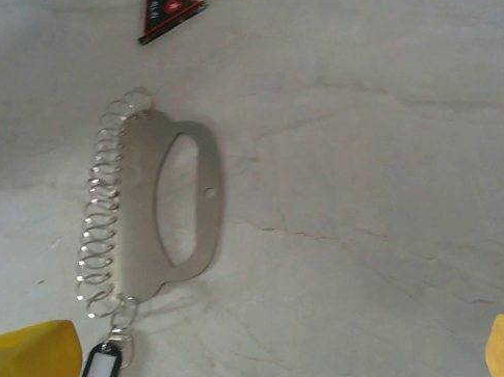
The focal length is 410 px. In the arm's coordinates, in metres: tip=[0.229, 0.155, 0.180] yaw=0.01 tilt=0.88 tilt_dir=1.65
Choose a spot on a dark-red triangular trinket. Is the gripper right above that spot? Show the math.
Dark-red triangular trinket: at (168, 9)
Spot straight below the gripper: (309, 358)
Gap right in the image ≈ -0.110 m
Gap up in the image ≈ 0.285 m
Image right, in the arm's axes = (cos(yaw), sin(yaw)) = (cos(0.01), sin(0.01)) = (1.000, 0.010)
Image up, in the arm's axes = (-sin(yaw), cos(yaw)) = (-0.010, 1.000)
Move = gap right × image right + gap up × image up = -0.110 × (1.000, 0.010) + 0.285 × (-0.010, 1.000) = (-0.113, 0.284) m
New position = tip + move = (0.229, 0.155) + (-0.113, 0.284) = (0.116, 0.439) m
Distance to move = √((-0.113)² + 0.284²) = 0.306 m
Lined up (within 0.02 m)? 0.306 ≥ 0.02, so no
